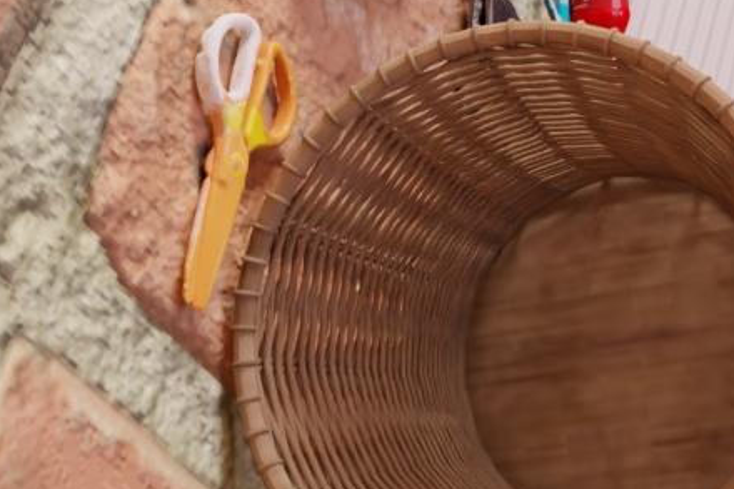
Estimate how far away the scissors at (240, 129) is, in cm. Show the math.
Edge pixels: (223, 15), (204, 308)
True size across the line of sight ~ 11.4 cm
Apparent size = sqrt((223 - 204)**2 + (308 - 15)**2) = 294 px
Focal length ~ 1530 px
Distance = focal length * true size / apparent size = 1530 * 11.4 / 294 = 59.3 cm
